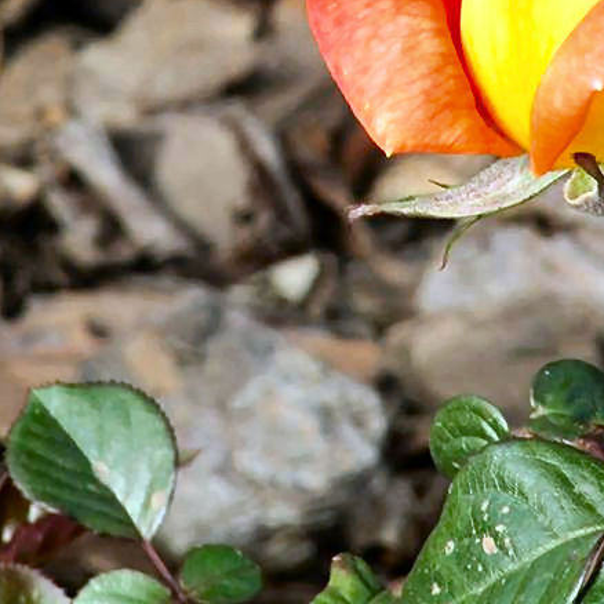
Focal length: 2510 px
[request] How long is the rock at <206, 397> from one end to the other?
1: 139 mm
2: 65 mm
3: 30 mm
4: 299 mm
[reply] 2
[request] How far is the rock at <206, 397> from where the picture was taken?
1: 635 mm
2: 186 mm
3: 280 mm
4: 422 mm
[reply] 4
